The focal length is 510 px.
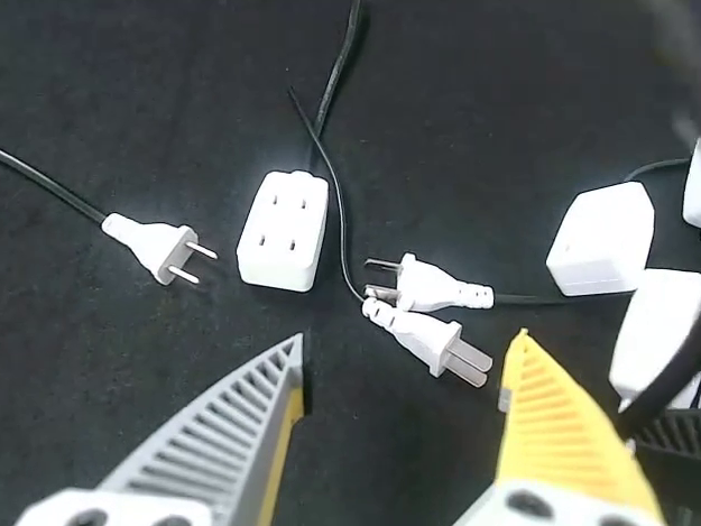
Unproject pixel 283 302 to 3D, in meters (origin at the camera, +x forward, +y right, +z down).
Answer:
(0.207, -0.027, 0.016)

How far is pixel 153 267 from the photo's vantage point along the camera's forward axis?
7.83 inches

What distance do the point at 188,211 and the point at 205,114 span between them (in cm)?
5.6

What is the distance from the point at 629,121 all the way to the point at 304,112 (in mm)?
164

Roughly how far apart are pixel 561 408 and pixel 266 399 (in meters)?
0.05

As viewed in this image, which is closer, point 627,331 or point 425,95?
point 627,331

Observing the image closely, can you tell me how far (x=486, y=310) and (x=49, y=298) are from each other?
0.18 m

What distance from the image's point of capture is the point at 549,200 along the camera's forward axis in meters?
0.24

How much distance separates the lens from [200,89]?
0.26 m

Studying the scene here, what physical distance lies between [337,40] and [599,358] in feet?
0.67

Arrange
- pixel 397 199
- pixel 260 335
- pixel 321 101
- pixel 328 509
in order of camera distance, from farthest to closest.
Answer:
pixel 321 101 → pixel 397 199 → pixel 260 335 → pixel 328 509

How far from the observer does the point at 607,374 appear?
20.1cm

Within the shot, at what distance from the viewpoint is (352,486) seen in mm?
178

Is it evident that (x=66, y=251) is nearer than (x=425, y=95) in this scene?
Yes

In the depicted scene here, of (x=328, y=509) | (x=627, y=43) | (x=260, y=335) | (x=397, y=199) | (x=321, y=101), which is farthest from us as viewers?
(x=627, y=43)

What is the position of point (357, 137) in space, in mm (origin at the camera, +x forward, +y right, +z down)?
(248, 3, -61)

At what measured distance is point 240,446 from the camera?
3.48 inches

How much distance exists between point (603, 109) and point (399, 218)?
127 mm

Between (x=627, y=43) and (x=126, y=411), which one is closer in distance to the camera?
(x=126, y=411)

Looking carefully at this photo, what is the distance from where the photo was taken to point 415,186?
0.775ft

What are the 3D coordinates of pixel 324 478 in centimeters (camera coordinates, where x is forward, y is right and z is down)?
(17.9, -0.9, 7.5)

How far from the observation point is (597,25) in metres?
0.29

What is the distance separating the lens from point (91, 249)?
0.21m
